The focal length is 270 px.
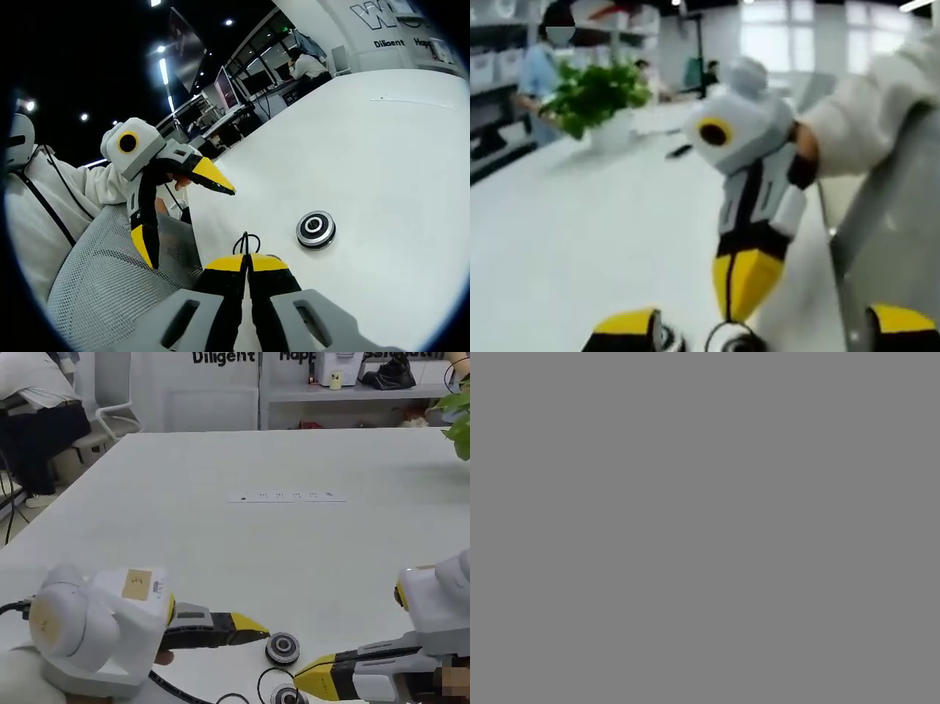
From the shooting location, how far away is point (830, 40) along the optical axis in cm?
418.6

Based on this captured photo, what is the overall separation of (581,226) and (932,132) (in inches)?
19.46

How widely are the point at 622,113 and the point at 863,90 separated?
0.739 m

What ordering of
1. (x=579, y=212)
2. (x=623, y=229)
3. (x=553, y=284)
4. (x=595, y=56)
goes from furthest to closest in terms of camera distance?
(x=595, y=56) → (x=579, y=212) → (x=623, y=229) → (x=553, y=284)

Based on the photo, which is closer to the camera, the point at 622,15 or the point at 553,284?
the point at 553,284

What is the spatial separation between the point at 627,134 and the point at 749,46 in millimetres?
4545

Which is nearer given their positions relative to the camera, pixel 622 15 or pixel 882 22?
pixel 622 15

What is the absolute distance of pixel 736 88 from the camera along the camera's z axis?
19.7 cm

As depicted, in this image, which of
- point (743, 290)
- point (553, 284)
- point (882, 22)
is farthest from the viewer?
point (882, 22)

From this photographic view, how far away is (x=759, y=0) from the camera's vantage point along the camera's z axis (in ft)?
14.206

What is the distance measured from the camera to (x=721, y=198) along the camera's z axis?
1.470ft

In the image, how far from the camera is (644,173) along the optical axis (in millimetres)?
607

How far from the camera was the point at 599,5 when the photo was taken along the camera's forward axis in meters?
3.272

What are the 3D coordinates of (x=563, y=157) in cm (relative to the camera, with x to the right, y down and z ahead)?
(-52.6, -6.9, 89.4)

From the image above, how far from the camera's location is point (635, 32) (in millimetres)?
3623

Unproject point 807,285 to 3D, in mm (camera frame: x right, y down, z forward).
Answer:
(100, 112, 242)

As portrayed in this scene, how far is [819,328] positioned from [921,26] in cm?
604.8

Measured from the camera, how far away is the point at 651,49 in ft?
14.248

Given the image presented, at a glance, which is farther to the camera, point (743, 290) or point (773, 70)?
point (773, 70)

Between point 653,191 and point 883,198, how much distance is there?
39.5cm

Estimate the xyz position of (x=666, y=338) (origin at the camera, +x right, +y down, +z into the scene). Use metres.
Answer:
(-0.036, 0.128, 0.187)

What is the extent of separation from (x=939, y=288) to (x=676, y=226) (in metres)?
0.331

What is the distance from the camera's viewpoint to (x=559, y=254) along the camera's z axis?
0.346 m
